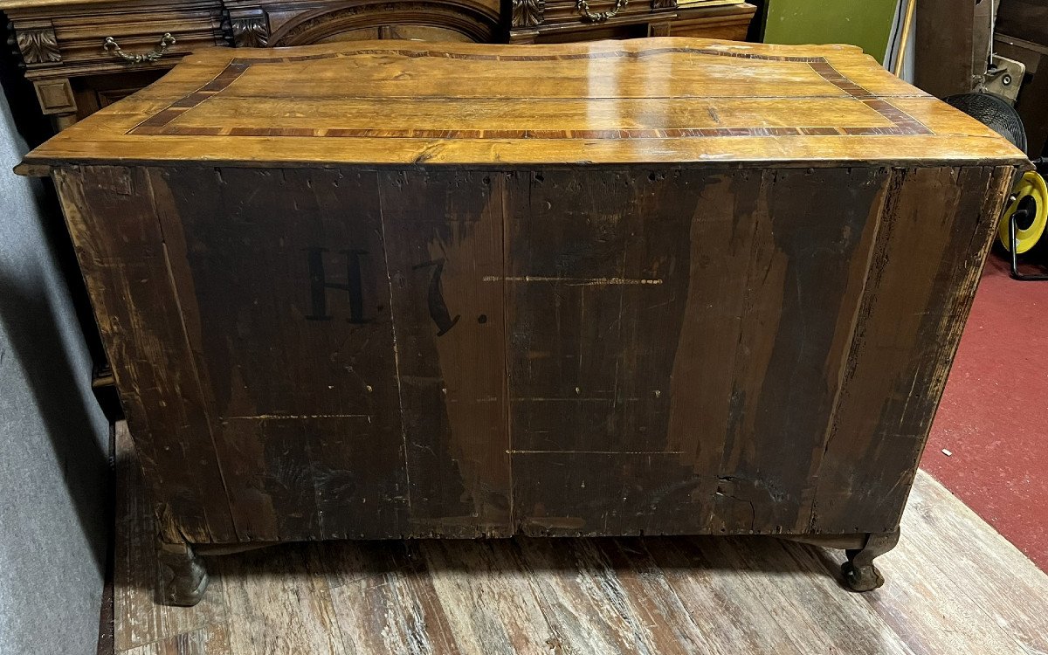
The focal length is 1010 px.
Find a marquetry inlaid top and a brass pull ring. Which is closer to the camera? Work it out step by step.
Marquetry inlaid top: pixel (525, 111), depth ≈ 134.4 cm
Brass pull ring: pixel (142, 57), depth ≈ 163.9 cm
Comparison: 134.4 < 163.9
Closer: marquetry inlaid top
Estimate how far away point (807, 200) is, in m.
1.20
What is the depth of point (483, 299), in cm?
125.3
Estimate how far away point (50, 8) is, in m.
1.55
